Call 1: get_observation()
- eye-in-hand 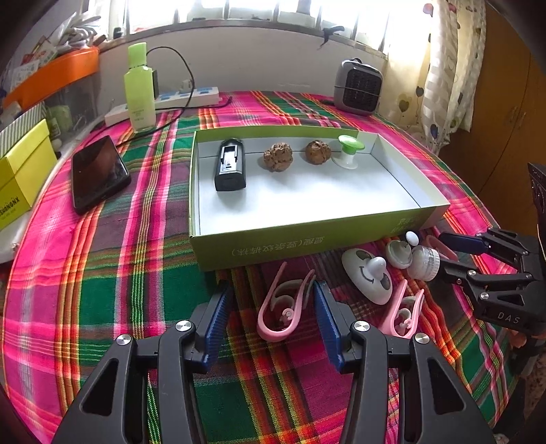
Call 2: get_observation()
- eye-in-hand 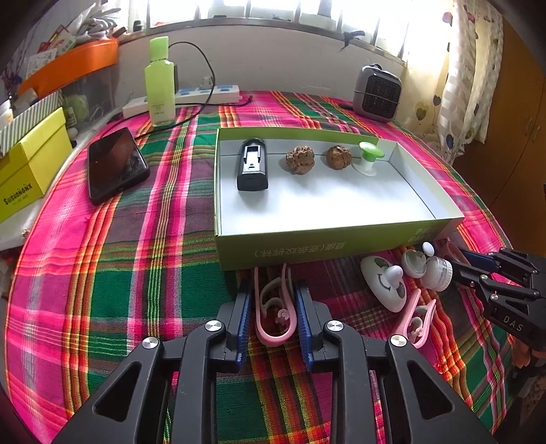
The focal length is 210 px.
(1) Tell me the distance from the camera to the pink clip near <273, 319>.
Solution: 118mm
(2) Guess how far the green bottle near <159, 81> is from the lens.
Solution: 222mm
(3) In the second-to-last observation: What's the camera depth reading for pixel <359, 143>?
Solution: 218mm
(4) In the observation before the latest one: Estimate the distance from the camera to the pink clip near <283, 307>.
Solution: 123mm
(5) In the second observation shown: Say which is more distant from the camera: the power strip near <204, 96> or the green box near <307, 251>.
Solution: the power strip
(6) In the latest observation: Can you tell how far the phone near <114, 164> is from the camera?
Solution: 187mm
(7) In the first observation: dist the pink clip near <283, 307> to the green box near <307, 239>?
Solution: 45mm
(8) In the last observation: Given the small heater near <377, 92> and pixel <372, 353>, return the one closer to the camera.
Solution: pixel <372, 353>
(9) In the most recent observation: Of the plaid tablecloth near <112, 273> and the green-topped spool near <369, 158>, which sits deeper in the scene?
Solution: the green-topped spool
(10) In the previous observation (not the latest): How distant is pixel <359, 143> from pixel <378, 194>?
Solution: 65mm
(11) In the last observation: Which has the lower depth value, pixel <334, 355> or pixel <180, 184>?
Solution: pixel <334, 355>
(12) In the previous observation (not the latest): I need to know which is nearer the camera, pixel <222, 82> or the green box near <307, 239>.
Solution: the green box near <307, 239>
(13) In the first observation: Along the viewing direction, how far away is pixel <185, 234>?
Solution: 149mm
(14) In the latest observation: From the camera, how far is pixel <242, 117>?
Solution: 299mm
